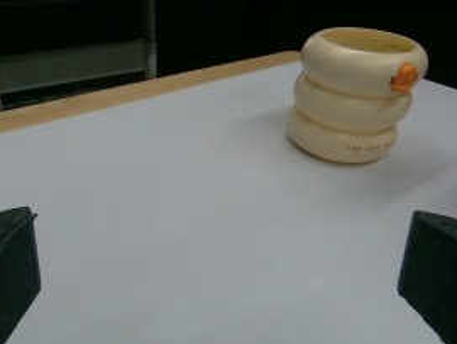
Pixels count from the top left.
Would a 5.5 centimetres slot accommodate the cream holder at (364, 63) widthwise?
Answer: No.
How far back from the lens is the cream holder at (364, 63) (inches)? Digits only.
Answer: 11.0
